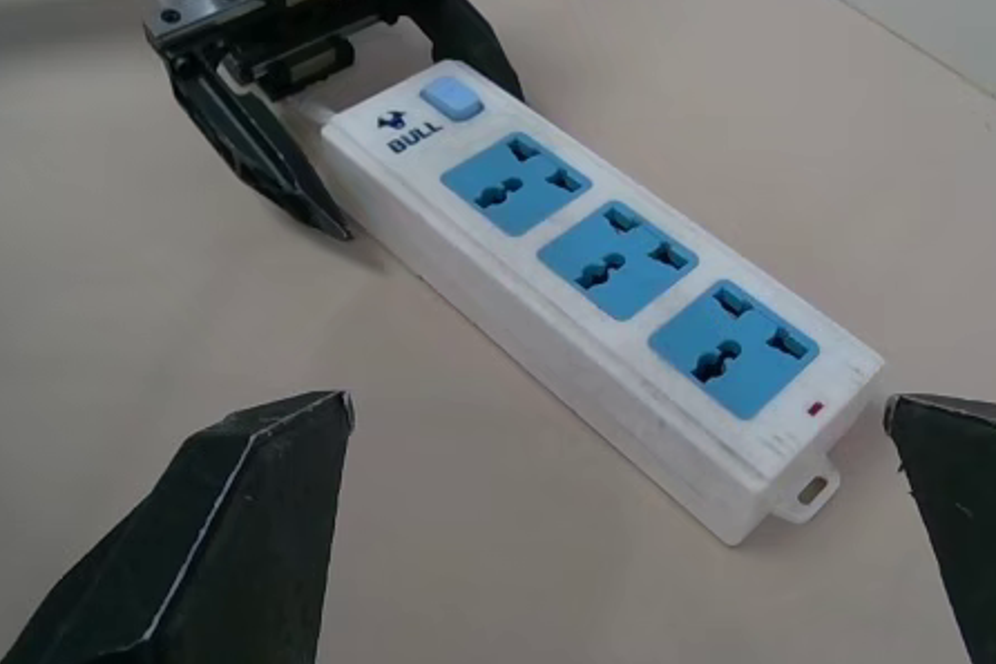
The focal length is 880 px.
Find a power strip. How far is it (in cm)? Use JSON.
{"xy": [713, 374], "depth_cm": 22.6}
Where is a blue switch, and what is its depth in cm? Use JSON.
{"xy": [452, 95], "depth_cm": 28.2}
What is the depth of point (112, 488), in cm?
23.4
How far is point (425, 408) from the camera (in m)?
0.253
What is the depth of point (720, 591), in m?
0.223
